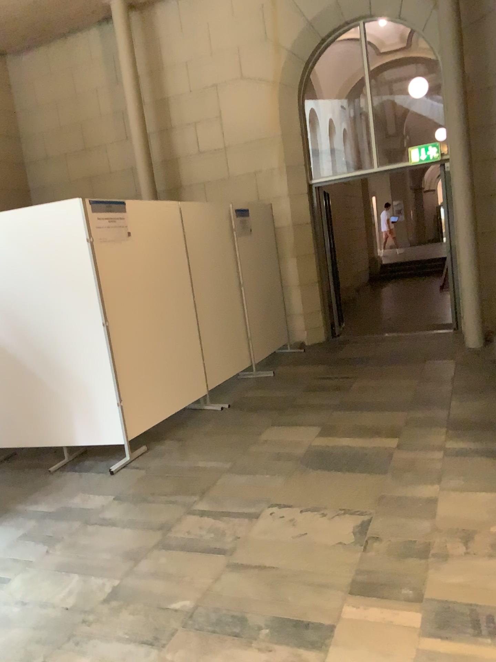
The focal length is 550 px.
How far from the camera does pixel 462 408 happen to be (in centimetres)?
416

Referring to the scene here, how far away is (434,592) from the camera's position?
7.15 feet

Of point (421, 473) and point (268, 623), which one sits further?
point (421, 473)

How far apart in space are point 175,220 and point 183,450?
1.98 metres

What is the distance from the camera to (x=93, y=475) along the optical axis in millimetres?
3881

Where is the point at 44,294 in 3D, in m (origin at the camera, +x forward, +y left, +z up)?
(4.04, 1.51, 0.25)

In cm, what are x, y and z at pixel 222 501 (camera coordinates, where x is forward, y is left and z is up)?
(321, 16, -101)

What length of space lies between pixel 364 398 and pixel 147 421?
6.04ft

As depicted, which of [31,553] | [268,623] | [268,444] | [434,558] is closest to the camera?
[268,623]

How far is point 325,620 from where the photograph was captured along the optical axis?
2.10 m

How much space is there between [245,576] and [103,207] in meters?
2.80

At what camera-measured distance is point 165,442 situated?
4363 millimetres

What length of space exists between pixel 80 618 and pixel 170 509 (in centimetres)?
94

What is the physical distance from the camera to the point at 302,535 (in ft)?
8.95

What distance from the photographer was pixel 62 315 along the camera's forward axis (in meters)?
4.03

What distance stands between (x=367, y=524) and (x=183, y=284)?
2.80m

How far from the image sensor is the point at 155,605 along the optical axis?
2334 mm

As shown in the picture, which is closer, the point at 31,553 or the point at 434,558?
the point at 434,558

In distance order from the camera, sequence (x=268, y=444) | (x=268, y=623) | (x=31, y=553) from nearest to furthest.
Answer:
(x=268, y=623), (x=31, y=553), (x=268, y=444)

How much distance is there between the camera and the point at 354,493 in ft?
10.1

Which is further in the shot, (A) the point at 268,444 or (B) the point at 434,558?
(A) the point at 268,444

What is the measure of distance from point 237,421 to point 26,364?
1745 millimetres

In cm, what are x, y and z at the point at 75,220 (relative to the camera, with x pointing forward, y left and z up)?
(387, 123, 77)
